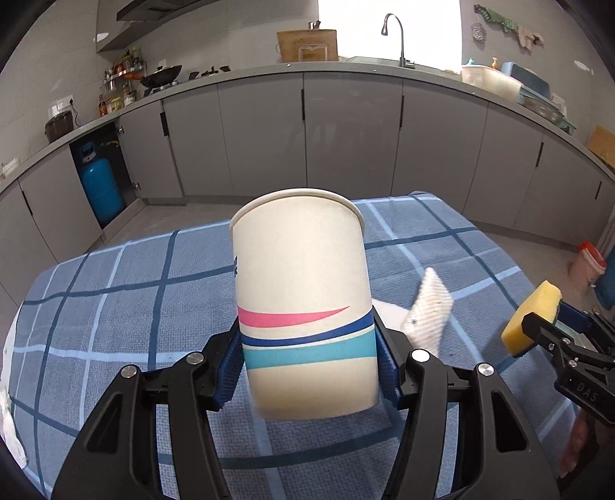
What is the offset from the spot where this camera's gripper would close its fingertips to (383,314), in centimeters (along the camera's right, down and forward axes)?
(6.8, 1.8, 6.0)

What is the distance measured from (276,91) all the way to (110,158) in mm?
1289

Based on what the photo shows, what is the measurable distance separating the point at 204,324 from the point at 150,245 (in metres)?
0.192

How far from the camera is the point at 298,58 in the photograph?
1050mm

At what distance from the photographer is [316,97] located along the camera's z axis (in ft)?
2.847

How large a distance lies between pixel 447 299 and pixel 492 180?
1.133m

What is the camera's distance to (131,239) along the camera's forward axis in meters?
1.226

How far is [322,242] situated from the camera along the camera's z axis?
0.089m

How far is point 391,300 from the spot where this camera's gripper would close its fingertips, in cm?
14.0

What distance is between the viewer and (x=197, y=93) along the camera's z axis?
0.917 m

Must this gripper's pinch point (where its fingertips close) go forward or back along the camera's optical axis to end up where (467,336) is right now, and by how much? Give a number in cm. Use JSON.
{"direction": "forward", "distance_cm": 6.2}

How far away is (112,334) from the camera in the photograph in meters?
0.199

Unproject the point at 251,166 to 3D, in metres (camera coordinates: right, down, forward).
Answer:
(-0.275, -0.449, 1.160)

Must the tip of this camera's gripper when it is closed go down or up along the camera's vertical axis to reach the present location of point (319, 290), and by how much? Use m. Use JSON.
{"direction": "up", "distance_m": 0.022}

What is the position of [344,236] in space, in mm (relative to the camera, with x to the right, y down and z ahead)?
(16, -7, 94)

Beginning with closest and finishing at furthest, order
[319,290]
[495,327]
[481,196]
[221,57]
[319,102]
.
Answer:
[319,290]
[495,327]
[319,102]
[481,196]
[221,57]

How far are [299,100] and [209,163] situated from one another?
615 millimetres

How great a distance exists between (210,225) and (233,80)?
0.939m

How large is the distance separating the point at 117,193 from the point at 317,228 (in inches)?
73.12

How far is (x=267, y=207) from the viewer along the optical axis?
9.4 cm

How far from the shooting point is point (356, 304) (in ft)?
0.277

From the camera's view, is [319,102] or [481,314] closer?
[481,314]

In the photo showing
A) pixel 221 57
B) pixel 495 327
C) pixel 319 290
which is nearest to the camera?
pixel 319 290

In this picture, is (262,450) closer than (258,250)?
No

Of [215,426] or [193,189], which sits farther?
[193,189]

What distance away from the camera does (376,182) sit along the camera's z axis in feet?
3.554

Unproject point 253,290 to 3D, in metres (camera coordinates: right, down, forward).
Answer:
(-0.019, 0.014, 0.087)
